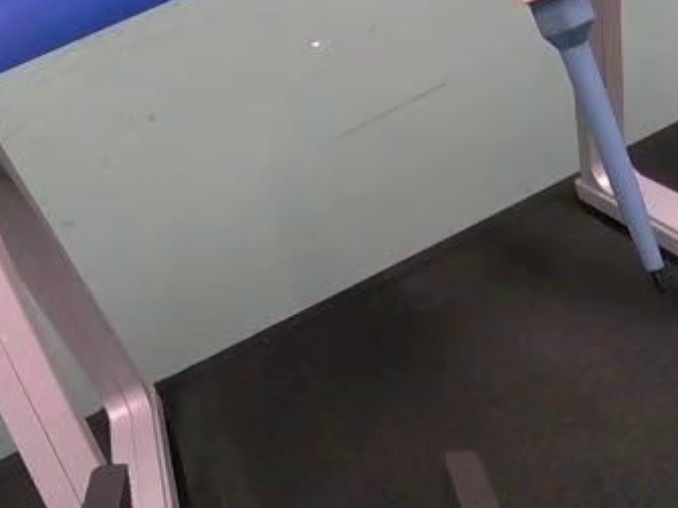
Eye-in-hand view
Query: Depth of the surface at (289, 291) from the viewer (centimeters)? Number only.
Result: 75.2
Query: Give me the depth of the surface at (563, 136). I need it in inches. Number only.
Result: 30.6
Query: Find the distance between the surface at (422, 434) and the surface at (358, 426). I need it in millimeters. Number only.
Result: 30
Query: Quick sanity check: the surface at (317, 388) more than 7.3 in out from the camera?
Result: Yes.
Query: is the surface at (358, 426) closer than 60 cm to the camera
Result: Yes.
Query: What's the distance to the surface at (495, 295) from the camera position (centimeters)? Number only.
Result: 39.0
